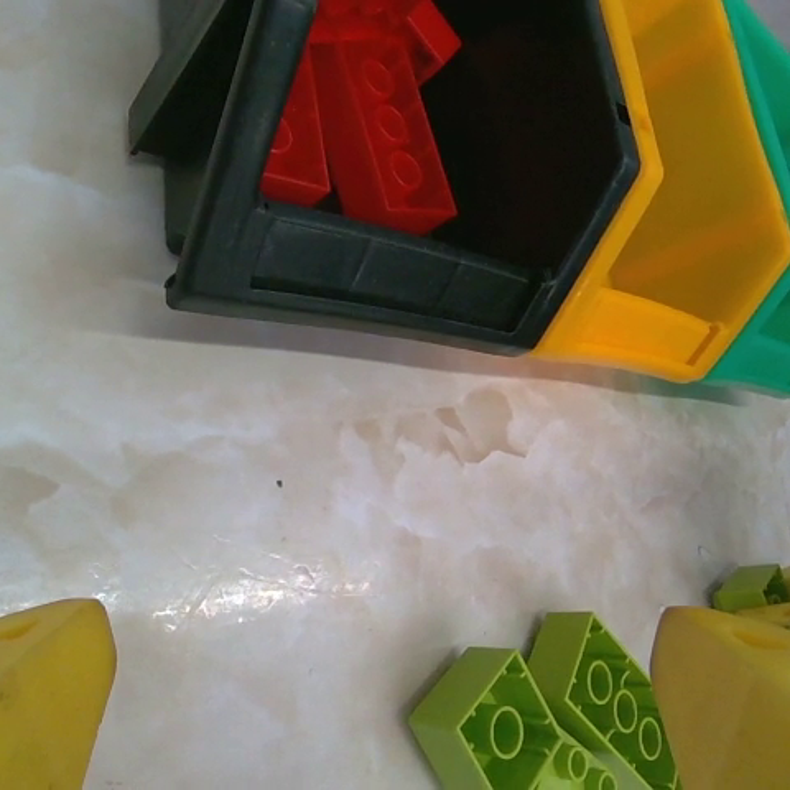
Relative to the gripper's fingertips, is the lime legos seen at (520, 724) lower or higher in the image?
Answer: lower
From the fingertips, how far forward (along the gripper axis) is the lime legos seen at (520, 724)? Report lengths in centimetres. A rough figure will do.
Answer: 5 centimeters
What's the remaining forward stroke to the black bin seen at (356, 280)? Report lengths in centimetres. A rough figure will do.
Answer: 9 centimeters
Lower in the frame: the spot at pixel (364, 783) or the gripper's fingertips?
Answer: the spot at pixel (364, 783)
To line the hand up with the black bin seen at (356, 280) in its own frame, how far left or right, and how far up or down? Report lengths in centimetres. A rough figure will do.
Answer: 1 centimeter to the left; 3 centimeters up
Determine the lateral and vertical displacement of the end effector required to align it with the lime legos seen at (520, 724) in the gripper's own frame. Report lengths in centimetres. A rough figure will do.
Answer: 4 centimeters to the right; 9 centimeters down
